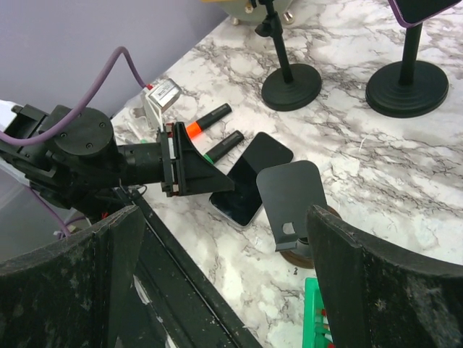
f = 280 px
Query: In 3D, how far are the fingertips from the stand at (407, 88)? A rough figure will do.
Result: 42 cm
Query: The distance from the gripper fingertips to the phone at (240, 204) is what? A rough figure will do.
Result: 29 cm
